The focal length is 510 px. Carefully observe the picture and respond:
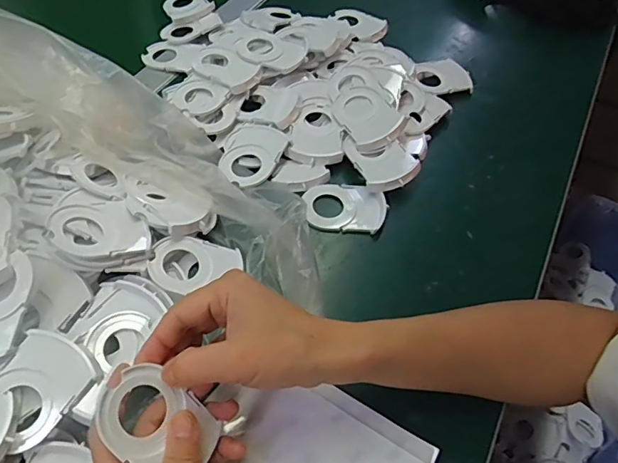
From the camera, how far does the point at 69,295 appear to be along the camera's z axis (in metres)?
0.382

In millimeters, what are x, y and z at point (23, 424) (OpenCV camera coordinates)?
(-188, 127, 334)

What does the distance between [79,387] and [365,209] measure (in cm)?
28.5

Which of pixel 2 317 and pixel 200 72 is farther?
pixel 200 72

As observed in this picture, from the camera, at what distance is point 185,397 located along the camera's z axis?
0.321 meters

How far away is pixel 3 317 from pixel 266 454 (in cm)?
20.6

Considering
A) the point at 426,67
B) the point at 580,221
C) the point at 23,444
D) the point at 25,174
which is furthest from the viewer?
the point at 580,221

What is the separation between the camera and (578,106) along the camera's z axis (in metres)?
0.597

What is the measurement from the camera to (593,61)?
24.91 inches

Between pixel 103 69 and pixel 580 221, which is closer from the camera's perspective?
pixel 103 69

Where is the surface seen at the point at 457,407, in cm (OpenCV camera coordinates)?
(11.0, 13.0, 38.0)

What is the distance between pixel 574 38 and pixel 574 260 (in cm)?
47.5

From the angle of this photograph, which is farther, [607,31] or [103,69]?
[607,31]

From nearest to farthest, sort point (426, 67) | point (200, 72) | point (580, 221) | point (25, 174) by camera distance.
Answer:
point (25, 174)
point (200, 72)
point (426, 67)
point (580, 221)

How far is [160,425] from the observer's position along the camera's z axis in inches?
12.36

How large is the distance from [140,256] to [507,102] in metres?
0.459

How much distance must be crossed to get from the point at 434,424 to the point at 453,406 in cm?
2.0

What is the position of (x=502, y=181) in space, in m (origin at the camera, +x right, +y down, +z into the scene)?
(0.197, -0.051, 0.527)

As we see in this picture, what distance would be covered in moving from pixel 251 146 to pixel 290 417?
0.264 m

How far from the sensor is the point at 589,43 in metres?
0.649

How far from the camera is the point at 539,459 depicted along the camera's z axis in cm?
74.5

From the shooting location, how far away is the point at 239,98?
0.553m

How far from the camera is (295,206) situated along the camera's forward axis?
451mm
